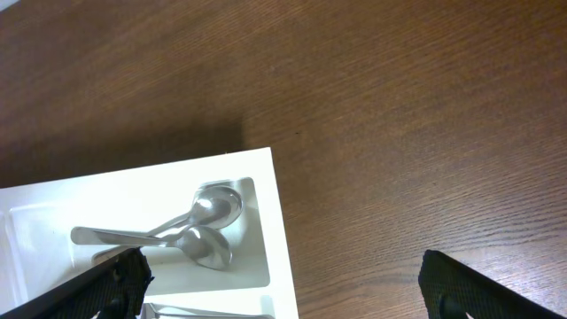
- Is the spoon near x=201, y=243 left or right of the gripper, and by how much?
A: right by 7.9 cm
B: left by 7.9 cm
- B: left by 7.9 cm
- How much distance separates the camera from the spoon near x=201, y=243?
A: 28.1 cm
B: 19.8 cm
- A: 28.1 cm
